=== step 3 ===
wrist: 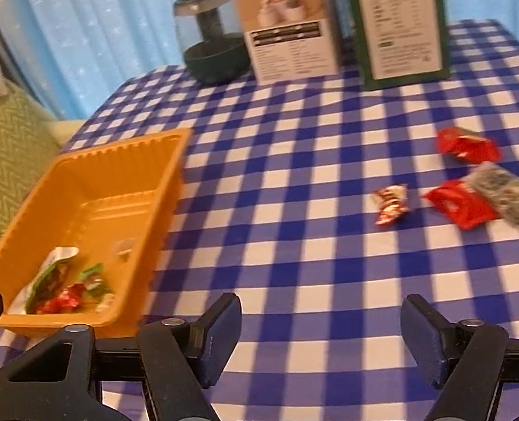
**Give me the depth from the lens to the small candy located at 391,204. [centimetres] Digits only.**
38.5

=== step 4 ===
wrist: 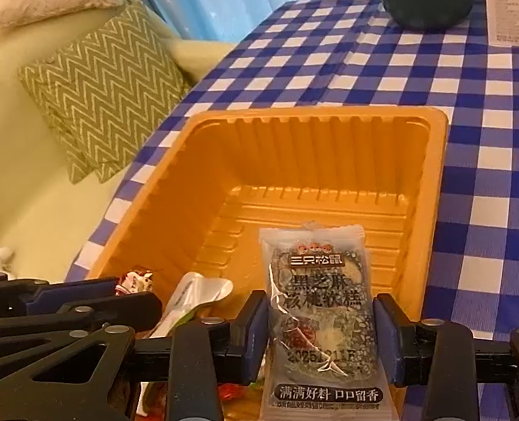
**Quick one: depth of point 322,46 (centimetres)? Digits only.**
53.9

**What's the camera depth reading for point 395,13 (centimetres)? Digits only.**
50.3

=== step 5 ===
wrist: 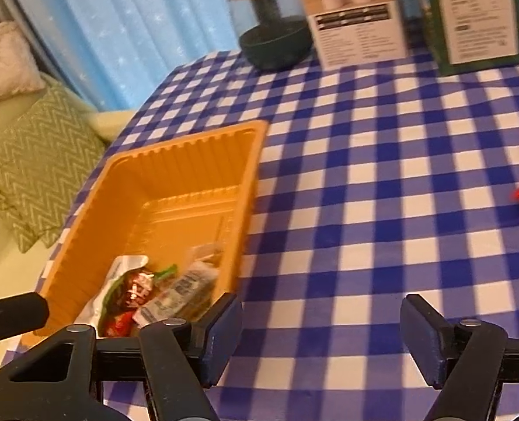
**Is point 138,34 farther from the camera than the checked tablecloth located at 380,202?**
Yes.

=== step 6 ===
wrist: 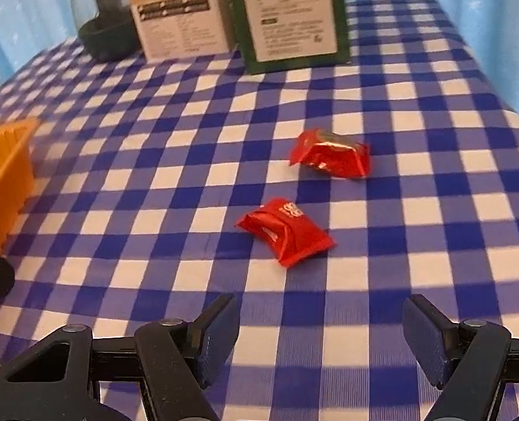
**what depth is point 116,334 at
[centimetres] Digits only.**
29.5

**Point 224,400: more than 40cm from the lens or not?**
No.

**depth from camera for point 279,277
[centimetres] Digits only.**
30.1

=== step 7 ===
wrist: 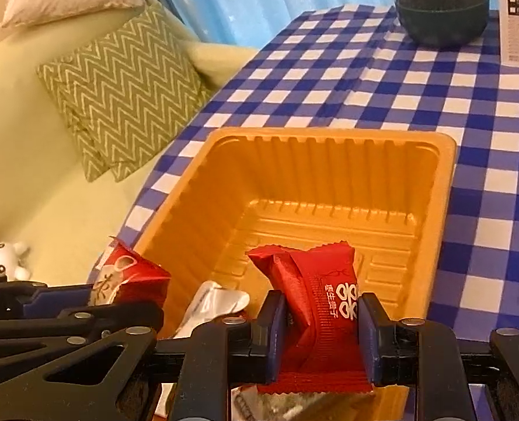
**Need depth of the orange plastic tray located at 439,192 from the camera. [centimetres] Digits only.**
26.7

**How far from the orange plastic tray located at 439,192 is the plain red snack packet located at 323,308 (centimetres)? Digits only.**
16.9

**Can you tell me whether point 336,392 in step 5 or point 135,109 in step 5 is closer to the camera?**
point 336,392 in step 5

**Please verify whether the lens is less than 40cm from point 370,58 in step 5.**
No.

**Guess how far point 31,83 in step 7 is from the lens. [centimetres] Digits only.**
110.4

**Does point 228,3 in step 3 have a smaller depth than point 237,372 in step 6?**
No.

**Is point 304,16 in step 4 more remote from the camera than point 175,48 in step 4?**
No.

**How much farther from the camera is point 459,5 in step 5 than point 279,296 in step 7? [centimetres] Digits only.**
31.4

